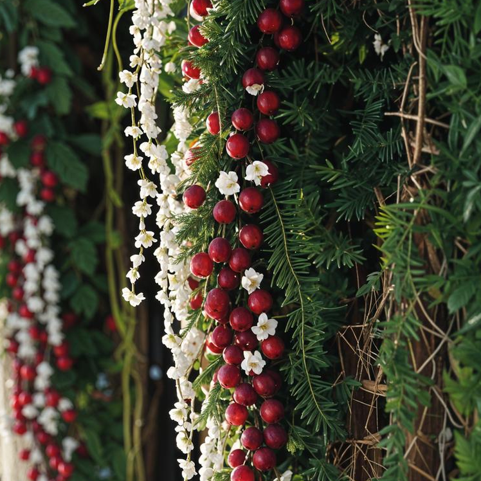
(1) Determine the distance from the green leaf at (49, 12) to the cranberry garland at (258, 397).
[1] 13 cm [2] 34 cm [3] 21 cm [4] 56 cm
Solution: 4
(2) Compare the green leaf at (49, 12) with the cranberry garland at (258, 397): which one is closer to the camera?
[1] the cranberry garland [2] the green leaf
Solution: 1
(3) Is distance camera to the surface at (206, 207) smaller than 43 cm?
[1] No [2] Yes
Solution: 1
(4) Tell me how far it is between the surface at (206, 207) and the surface at (121, 364).
[1] 82 cm [2] 301 cm [3] 43 cm [4] 158 cm
Solution: 3
(5) What's the distance to the surface at (121, 364) from the camera position?
[1] 54 cm [2] 217 cm [3] 86 cm [4] 137 cm
Solution: 4
(6) Report the depth value at the surface at (10, 171).
[1] 261 cm [2] 133 cm
Solution: 2
